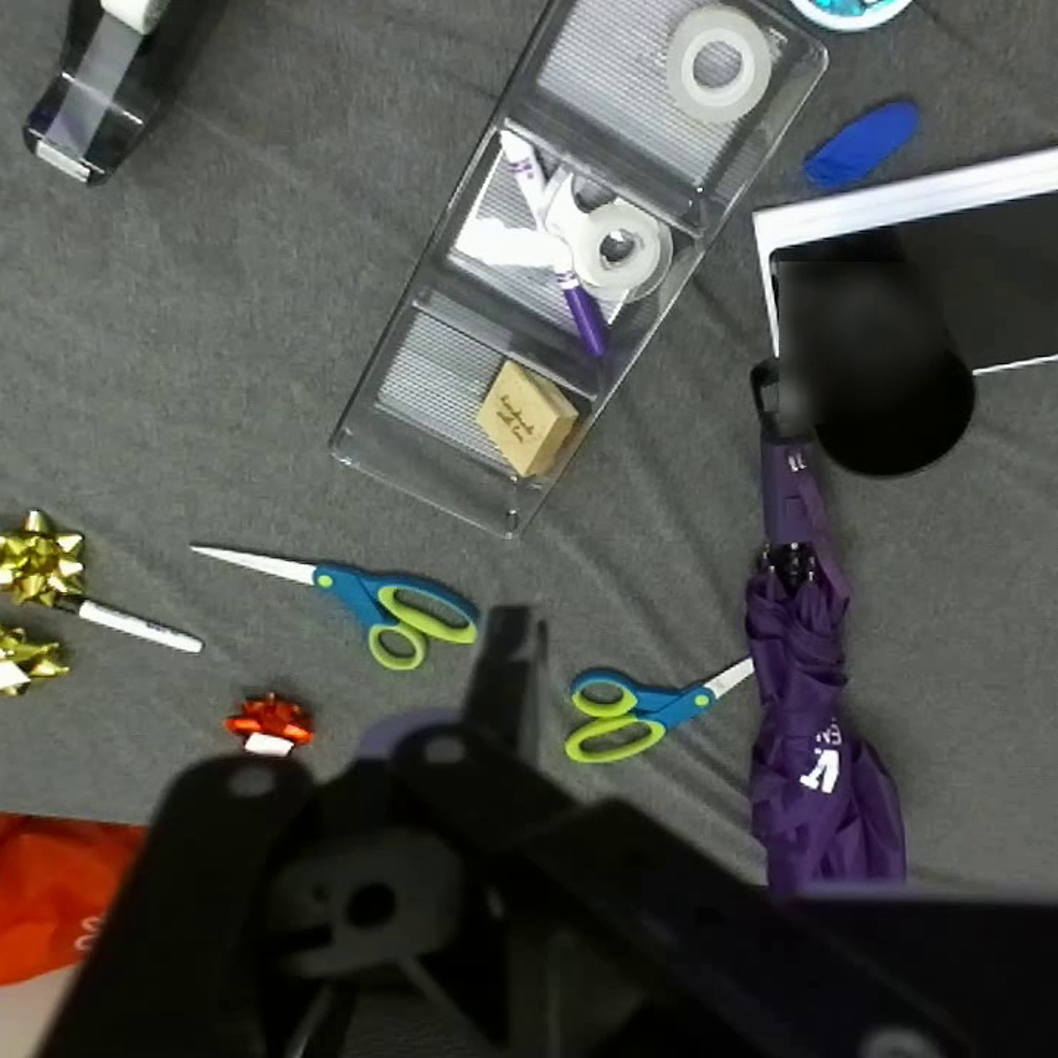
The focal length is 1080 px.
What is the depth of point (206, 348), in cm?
66.7
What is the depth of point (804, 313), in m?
0.627
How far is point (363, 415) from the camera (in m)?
0.691
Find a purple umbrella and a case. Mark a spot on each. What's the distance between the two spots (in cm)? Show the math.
Purple umbrella: at (797, 692), depth: about 76.2 cm
Case: at (401, 447), depth: about 70.6 cm
Difference across the image: about 31.6 cm
Depth difference = 76.2 - 70.6 = 5.6 cm
Straight-line distance = sqrt(difference across the image^2 + depth difference^2) = sqrt(31.6^2 + 5.6^2) = 32.1 cm
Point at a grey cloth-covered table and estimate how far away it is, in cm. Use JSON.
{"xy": [215, 324], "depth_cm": 65.6}
